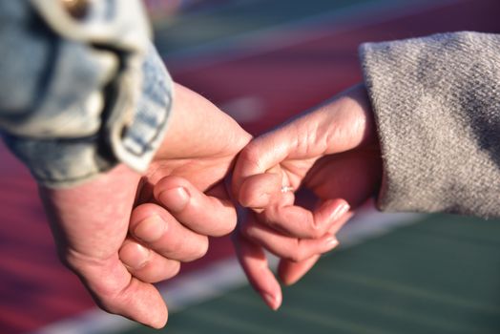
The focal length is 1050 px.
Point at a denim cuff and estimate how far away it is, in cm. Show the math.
Position in the image: (114, 134)
Edge pixels: (33, 176), (171, 93)
Size in pixels = sqrt((171 - 33)**2 + (176 - 93)**2) = 161 px
Physical size ~ 10.0 cm
Depth = focal length * physical size / size in pixels = 1050 * 10.0 / 161 = 65.2 cm
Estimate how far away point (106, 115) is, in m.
0.636
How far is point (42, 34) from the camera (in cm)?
60.2
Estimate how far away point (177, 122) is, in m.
0.735
